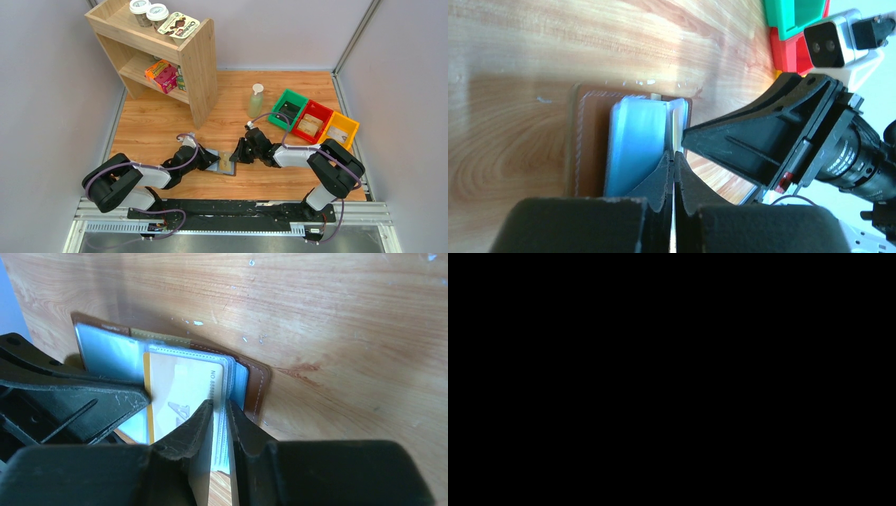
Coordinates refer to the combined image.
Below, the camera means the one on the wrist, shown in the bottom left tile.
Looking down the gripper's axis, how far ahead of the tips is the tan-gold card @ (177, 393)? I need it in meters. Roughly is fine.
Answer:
Around 0.01 m.
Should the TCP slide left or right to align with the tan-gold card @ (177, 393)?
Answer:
Left.
